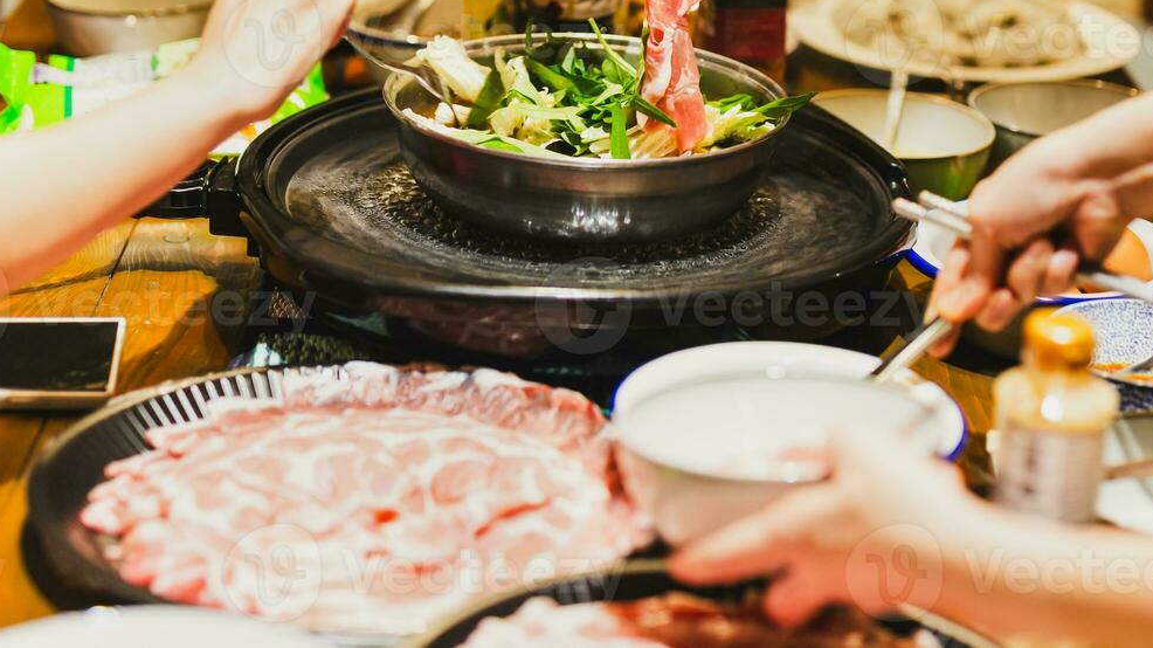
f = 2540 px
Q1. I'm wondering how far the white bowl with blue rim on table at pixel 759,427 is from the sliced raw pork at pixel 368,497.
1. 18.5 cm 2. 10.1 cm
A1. 1

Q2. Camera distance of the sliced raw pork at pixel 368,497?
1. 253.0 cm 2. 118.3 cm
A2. 2

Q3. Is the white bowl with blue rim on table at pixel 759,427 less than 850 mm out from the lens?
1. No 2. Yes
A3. 1

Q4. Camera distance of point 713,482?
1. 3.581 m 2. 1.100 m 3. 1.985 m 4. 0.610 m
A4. 2

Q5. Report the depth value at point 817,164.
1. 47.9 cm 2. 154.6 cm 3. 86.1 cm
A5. 2

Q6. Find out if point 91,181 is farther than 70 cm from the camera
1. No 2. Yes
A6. 2

